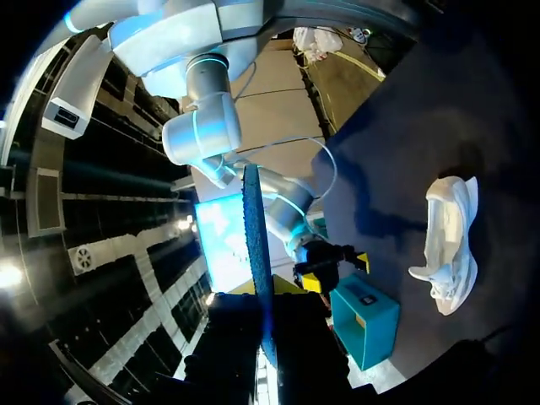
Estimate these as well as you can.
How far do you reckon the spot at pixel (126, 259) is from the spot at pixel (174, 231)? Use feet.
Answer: 9.3 feet.
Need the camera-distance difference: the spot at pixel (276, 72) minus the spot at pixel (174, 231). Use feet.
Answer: -13.7 feet.
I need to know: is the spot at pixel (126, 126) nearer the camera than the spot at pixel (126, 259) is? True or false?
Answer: False.
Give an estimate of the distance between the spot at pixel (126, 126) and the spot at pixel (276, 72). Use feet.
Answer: 17.9 feet.
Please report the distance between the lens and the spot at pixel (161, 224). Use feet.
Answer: 18.2 feet.
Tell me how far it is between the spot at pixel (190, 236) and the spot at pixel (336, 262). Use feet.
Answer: 25.7 feet.
